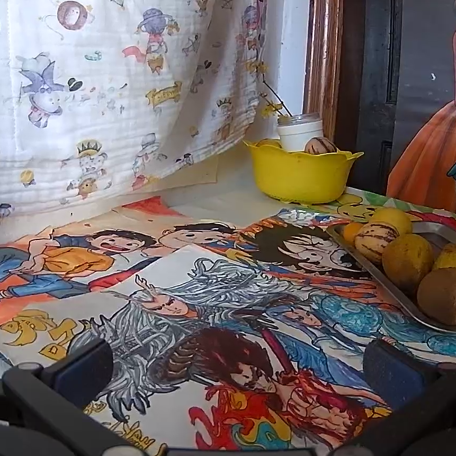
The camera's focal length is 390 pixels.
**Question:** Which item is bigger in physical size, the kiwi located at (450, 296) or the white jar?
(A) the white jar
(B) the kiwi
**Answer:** A

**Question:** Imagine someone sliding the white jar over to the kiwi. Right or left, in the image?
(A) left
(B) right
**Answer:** B

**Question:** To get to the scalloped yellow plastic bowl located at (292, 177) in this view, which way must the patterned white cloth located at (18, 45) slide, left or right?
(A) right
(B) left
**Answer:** A

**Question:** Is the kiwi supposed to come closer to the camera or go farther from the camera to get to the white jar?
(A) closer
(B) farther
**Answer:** B

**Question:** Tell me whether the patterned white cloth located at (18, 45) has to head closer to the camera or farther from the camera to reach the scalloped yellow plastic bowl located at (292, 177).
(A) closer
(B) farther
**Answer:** B

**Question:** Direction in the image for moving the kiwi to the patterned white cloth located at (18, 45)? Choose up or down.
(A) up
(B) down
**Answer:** A

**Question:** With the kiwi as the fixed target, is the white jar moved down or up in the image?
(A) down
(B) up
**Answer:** A

